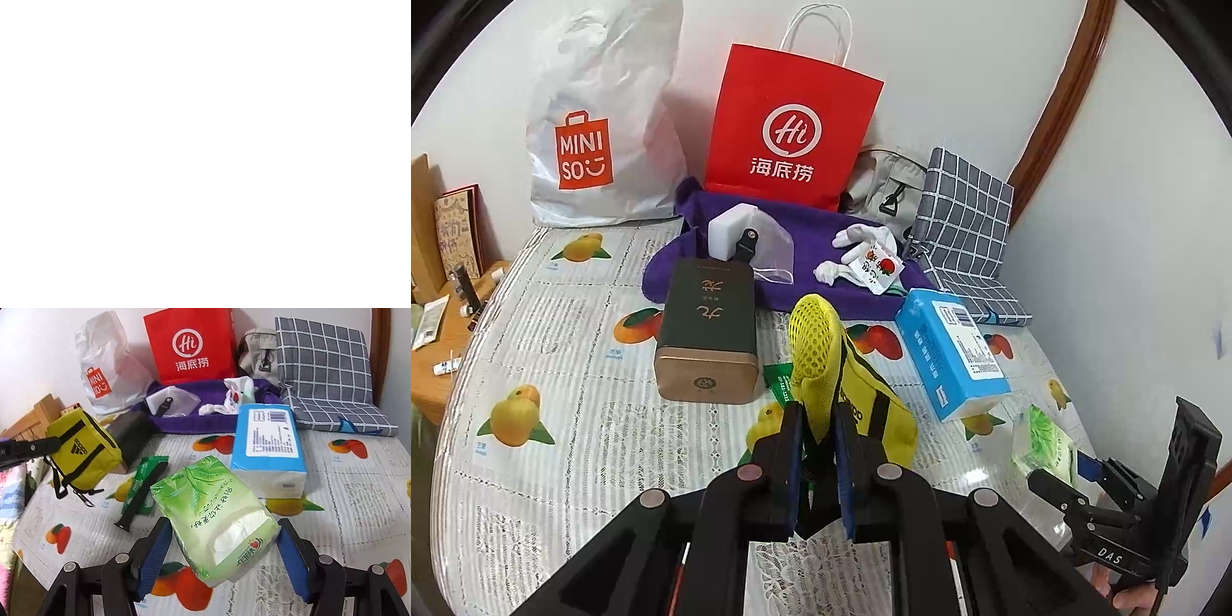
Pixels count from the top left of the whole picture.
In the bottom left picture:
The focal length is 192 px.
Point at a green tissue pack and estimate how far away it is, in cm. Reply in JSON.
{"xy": [217, 518], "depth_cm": 10.6}
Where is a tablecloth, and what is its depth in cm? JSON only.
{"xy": [360, 496], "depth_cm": 22.5}
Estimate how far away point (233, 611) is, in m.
0.155
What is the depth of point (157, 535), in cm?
9.2
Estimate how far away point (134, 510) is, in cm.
25.4
